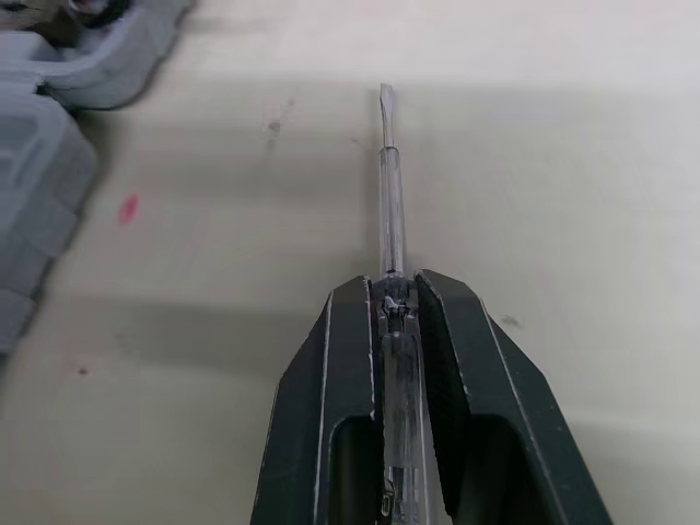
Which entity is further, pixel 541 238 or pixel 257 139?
pixel 257 139

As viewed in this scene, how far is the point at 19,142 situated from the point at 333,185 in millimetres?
89

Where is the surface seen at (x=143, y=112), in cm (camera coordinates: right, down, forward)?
(-6.9, -5.0, 14.3)

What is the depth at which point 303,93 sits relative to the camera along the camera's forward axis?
0.462ft

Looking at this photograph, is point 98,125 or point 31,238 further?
point 98,125

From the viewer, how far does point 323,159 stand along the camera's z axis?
0.420ft

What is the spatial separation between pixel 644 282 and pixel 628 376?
0.03m

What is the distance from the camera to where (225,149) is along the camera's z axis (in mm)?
134

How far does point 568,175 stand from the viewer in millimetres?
119

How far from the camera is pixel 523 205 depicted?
4.55 inches

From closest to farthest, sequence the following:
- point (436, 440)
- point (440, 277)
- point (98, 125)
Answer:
point (436, 440)
point (440, 277)
point (98, 125)

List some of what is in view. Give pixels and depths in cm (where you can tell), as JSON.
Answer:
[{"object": "clear screwdriver", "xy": [388, 185]}, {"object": "case", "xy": [43, 164], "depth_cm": 11.3}]

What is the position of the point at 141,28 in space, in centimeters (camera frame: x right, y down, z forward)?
(-6.7, -7.4, 13.5)

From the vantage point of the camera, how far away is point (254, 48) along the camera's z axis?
0.15m

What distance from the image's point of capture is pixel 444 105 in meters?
0.13

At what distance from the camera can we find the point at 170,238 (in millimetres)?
122

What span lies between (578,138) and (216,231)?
10.8cm

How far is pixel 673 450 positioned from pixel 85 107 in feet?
0.59
